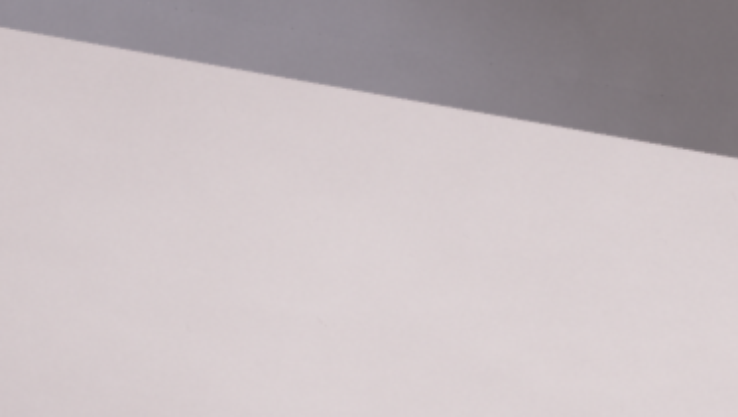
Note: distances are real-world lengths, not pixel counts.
[request] The spot at pixel (254, 231) from the spot at pixel (347, 207), distance?
[reply] 2.0 cm
[request] Report the depth value at the spot at pixel (396, 12).
[reply] 39.9 cm
[request] Pick the farther one: the spot at pixel (347, 207) or the spot at pixel (38, 347).
[reply] the spot at pixel (38, 347)
